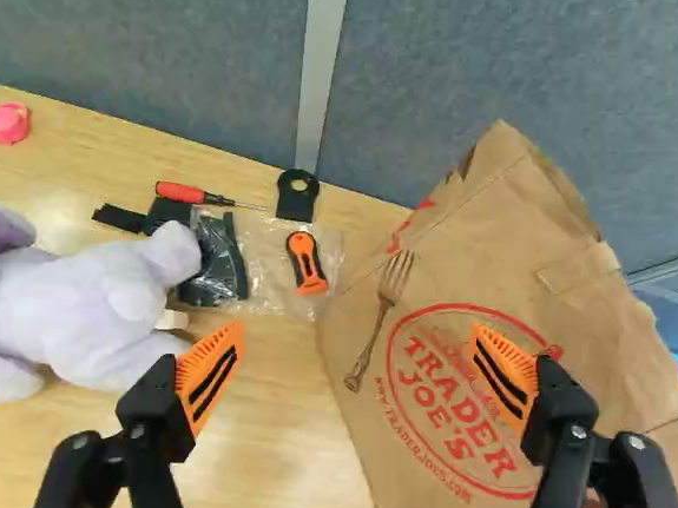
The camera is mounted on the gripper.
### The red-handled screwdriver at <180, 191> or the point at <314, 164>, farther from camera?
the point at <314, 164>

